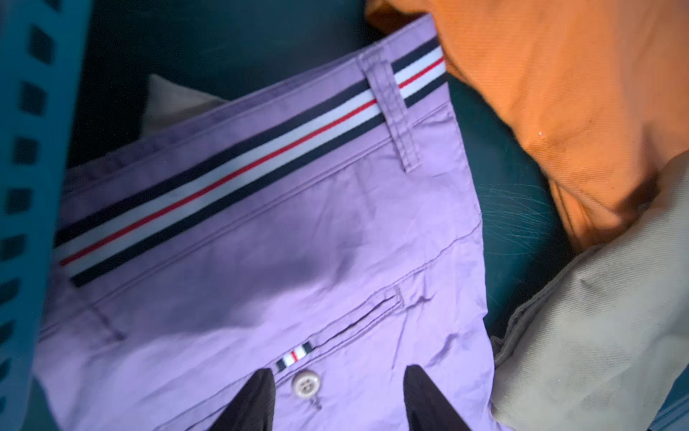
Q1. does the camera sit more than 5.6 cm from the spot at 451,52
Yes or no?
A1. yes

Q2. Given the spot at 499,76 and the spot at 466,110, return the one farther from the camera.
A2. the spot at 466,110

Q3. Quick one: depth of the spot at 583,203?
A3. 17.6 cm

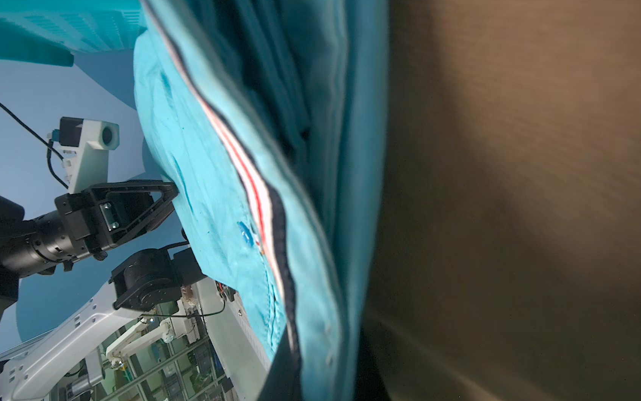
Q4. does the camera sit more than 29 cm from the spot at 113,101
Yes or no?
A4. yes

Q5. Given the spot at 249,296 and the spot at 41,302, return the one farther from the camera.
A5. the spot at 41,302

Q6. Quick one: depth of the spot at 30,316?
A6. 61.1 cm

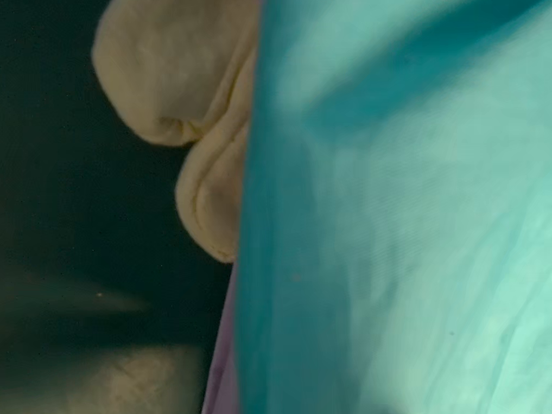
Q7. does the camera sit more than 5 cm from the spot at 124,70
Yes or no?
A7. yes

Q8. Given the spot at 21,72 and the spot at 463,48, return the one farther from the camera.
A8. the spot at 21,72

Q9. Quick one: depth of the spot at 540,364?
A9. 13.8 cm

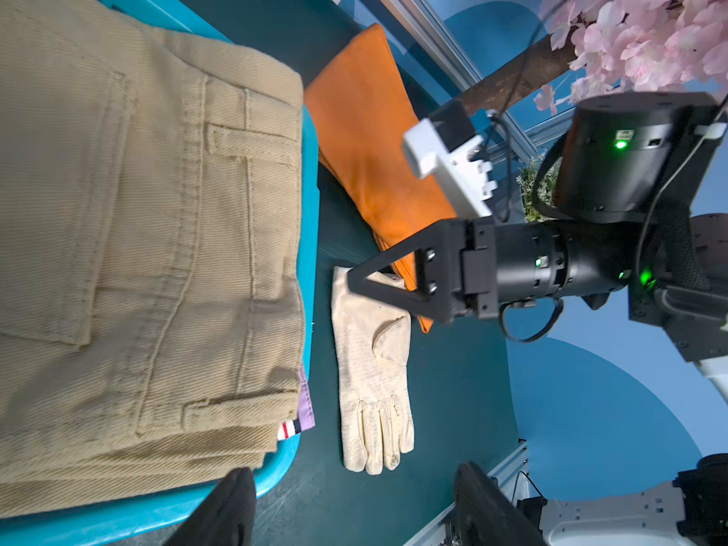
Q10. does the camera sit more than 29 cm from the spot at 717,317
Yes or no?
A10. no

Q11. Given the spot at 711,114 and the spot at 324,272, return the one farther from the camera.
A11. the spot at 324,272

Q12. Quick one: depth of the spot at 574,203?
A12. 19.0 cm

